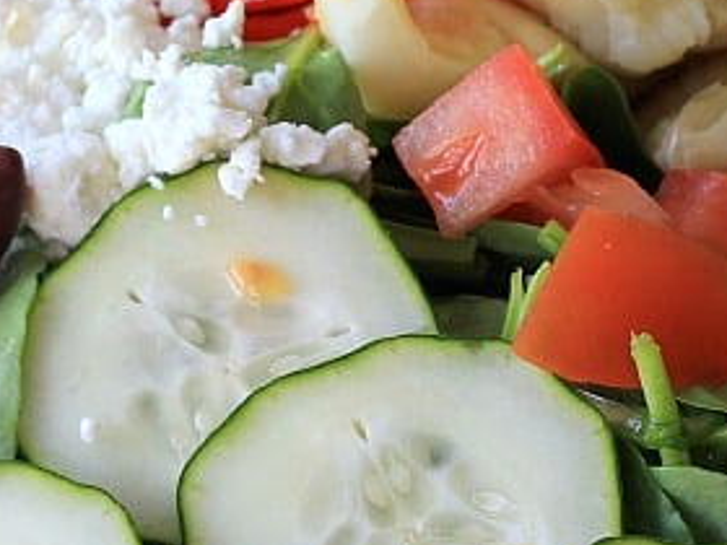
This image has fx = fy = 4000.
Operator: Quick one: depth of the crumbled feta cheese? (in inches)
Robot: 20.0 in, roughly.
